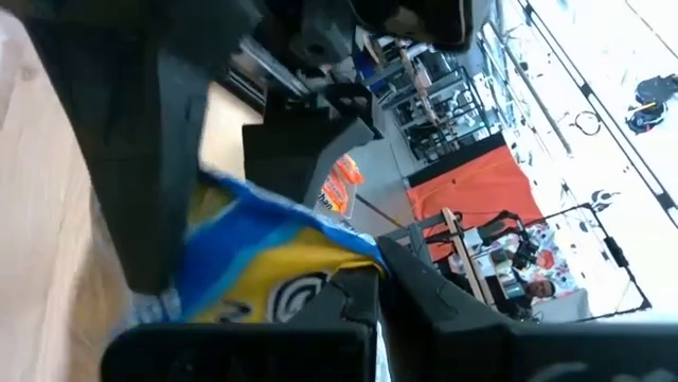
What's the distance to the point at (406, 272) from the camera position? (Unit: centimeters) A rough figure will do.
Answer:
8 cm
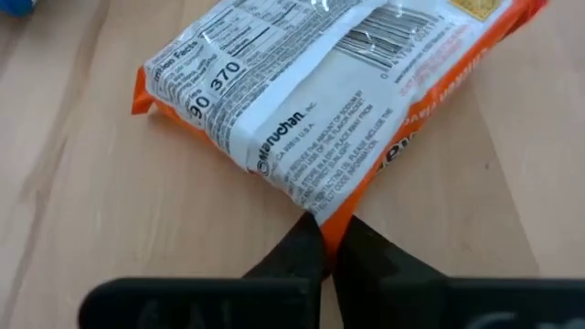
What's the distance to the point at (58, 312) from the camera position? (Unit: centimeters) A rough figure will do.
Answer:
11 cm
